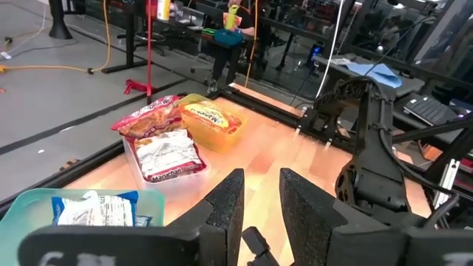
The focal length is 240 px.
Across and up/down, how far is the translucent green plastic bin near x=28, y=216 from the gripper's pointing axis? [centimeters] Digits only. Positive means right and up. -30.4, -16.4
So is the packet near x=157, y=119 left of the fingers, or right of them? left
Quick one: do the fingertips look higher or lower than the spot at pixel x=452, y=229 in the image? higher
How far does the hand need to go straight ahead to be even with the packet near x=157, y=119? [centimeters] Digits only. 34.1
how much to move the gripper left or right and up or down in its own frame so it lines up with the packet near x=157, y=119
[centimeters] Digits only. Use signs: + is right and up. -16.7, -7.1
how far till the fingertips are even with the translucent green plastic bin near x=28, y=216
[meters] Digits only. 0.173
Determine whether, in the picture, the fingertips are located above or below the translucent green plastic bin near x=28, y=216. above
